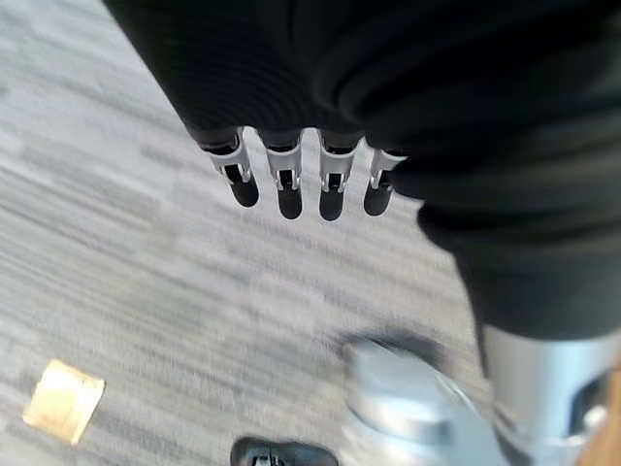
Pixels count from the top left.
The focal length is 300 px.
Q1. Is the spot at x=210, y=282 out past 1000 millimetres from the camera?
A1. nope

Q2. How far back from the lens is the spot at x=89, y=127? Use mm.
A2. 618

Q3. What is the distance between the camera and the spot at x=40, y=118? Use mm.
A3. 618

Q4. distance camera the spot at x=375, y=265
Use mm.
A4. 586

